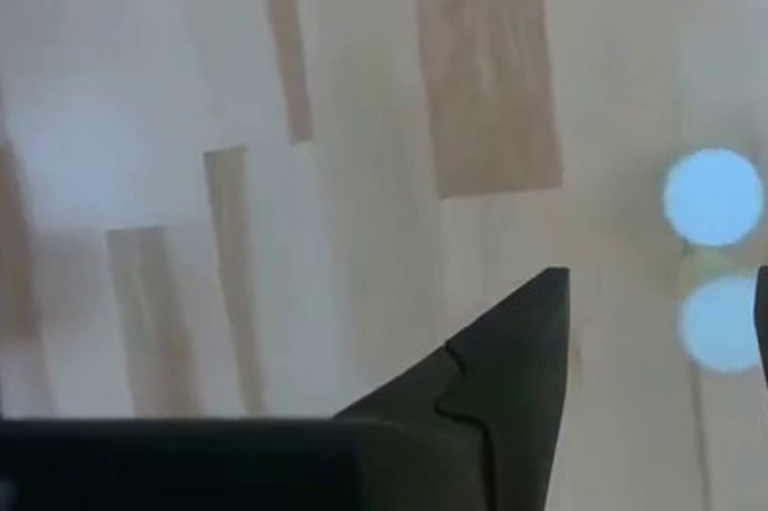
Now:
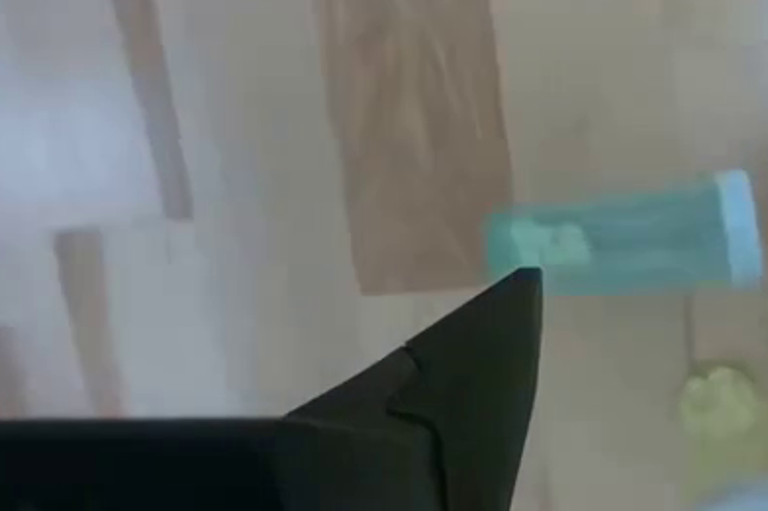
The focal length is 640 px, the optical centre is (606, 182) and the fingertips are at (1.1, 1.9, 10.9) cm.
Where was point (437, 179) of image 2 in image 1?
[501, 108]
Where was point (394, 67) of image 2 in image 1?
[471, 26]
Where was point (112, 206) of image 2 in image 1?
[251, 131]
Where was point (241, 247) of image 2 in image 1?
[350, 162]
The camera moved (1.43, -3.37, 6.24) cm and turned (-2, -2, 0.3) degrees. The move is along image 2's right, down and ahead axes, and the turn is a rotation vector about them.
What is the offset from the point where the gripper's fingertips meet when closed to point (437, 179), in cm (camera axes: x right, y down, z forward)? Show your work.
In image 1: (501, 108)
Lens distortion: small
Corrected for the turn = (501, 108) rotated by (2, 2, -0.3) degrees = (523, 86)
Parallax in y = 86 - 179 = -93 px
Pixels from centre = 86 - 182 = -96 px
Depth = (focal length * move down - pixels from centre * move ahead) / parallax = (640 * (-3.37) - (-96) * 6.24) / (-93) = (-2156.8 - (-599.04)) / (-93) = -1557.76 / (-93) = 16.8 cm
Right of the camera = (x - centre x) * depth / focal length = (437 - 606) * 16.8 / 640 = -4.4 cm
Down from the camera = (y - centre y) * depth / focal length = (179 - 182) * 16.8 / 640 = -0.1 cm
Offset = (right, down, depth) - fingertips = (-4.4, -0.1, 16.8) - (1.1, 1.9, 10.9) = (-5.5, -2.0, 5.9) cm
Is that point where the fingertips would close? no
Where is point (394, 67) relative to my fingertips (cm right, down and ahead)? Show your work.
In image 1: (471, 26)
Lens distortion: small
Corrected for the turn = (471, 26) rotated by (2, 2, -0.3) degrees = (492, 4)
Parallax in x = 492 - 394 = 98 px
Pixels from centre = 492 - 606 = -114 px
Depth = (focal length * move right - pixels from centre * move ahead) / parallax = (640 * 1.43 - (-114) * 6.24) / 98 = (915.2 - (-711.36)) / 98 = 1626.56 / 98 = 16.6 cm
Right of the camera = (x - centre x) * depth / focal length = (394 - 606) * 16.6 / 640 = -5.5 cm
Down from the camera = (y - centre y) * depth / focal length = (67 - 182) * 16.6 / 640 = -3.0 cm
Offset = (right, down, depth) - fingertips = (-5.5, -3.0, 16.6) - (1.1, 1.9, 10.9) = (-6.6, -4.9, 5.7) cm
Is that point where the fingertips would close? no
